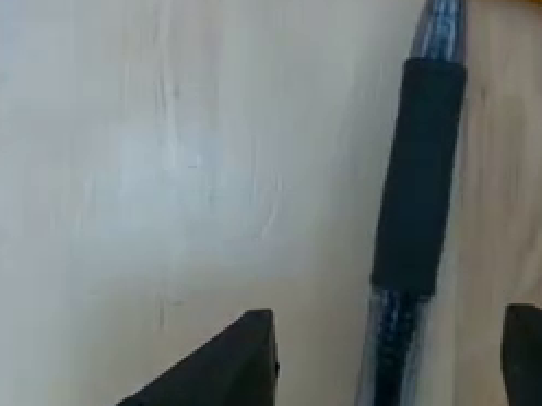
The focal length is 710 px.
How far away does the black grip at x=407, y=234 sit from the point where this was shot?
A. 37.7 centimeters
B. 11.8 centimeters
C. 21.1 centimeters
B
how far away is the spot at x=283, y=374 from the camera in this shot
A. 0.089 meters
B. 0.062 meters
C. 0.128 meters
C
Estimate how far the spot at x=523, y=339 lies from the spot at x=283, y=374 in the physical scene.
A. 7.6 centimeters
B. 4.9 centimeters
B
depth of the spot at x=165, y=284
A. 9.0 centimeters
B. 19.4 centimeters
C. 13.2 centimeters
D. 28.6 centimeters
C
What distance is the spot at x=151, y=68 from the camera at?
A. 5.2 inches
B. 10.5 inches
A
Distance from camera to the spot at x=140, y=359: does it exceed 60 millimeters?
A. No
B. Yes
B
